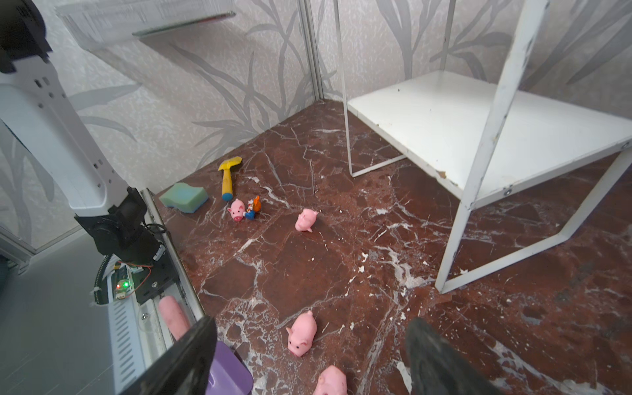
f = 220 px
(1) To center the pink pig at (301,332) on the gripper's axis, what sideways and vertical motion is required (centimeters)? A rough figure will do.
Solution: left: 1 centimeter and down: 18 centimeters
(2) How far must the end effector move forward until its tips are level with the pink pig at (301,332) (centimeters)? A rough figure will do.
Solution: 12 centimeters
